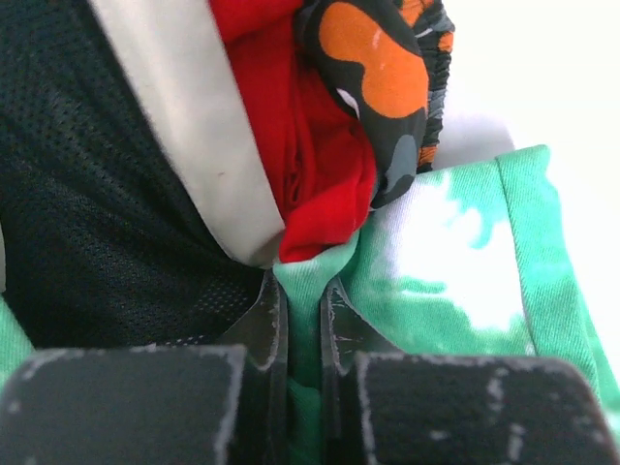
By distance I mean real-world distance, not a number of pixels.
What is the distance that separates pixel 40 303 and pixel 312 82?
104 mm

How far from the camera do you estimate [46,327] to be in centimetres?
11.2

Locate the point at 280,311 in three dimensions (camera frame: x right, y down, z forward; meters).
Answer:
(-0.009, 0.020, 0.100)

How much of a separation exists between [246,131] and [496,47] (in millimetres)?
101

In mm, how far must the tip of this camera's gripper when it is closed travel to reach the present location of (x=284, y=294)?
39

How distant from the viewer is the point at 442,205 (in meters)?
0.128

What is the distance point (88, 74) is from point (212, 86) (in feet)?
0.093

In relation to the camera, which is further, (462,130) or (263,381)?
(462,130)

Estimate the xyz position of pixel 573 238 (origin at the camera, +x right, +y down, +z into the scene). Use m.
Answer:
(0.095, 0.001, 0.138)

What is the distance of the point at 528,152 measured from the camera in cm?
12.2

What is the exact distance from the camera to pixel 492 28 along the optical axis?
0.136 metres

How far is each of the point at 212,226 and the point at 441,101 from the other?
87 mm

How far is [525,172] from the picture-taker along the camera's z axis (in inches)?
4.79

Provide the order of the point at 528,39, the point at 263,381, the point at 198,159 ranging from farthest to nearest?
the point at 528,39, the point at 198,159, the point at 263,381

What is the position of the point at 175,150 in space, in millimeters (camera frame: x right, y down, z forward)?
(-34, -21, 93)

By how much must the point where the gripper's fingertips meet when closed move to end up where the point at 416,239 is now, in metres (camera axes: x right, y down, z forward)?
(0.037, -0.016, -0.020)

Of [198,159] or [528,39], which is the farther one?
[528,39]

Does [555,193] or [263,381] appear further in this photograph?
[555,193]

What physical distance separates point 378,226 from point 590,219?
0.078 m

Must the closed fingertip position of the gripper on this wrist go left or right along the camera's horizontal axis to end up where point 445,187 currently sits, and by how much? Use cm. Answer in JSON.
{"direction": "right", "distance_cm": 4.6}

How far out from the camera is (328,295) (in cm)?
11.3

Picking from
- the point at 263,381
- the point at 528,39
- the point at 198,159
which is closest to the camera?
the point at 263,381

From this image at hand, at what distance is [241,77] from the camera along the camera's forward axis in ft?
0.356

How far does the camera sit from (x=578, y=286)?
119mm

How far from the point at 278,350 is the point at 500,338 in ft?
0.275

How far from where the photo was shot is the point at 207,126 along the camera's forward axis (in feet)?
0.306
